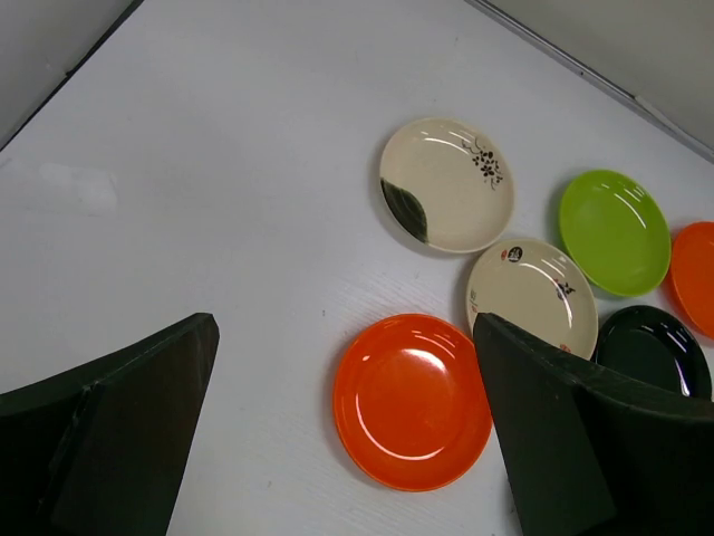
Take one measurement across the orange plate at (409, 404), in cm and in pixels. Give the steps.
Physical size ~ 14.9 cm
Edges: (388, 319), (430, 489)
Size in pixels = sqrt((430 - 388)**2 + (489 - 319)**2) = 175 px
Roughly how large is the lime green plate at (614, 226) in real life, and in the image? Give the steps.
Physical size ~ 15.0 cm
Edges: (568, 185), (662, 279)
Size in pixels = sqrt((662 - 568)**2 + (279 - 185)**2) = 133 px
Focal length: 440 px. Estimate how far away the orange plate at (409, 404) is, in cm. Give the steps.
Distance from the camera = focal length * physical size / size in pixels = 440 * 14.9 / 175 = 37.5 cm
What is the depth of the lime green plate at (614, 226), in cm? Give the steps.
Distance from the camera = focal length * physical size / size in pixels = 440 * 15.0 / 133 = 49.6 cm
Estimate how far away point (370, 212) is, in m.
0.43
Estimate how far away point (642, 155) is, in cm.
54.5
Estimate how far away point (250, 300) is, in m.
0.38
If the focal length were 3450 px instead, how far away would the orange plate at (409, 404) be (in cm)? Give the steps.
Distance from the camera = focal length * physical size / size in pixels = 3450 * 14.9 / 175 = 293.7 cm
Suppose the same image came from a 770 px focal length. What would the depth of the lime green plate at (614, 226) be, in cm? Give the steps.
Distance from the camera = focal length * physical size / size in pixels = 770 * 15.0 / 133 = 86.8 cm
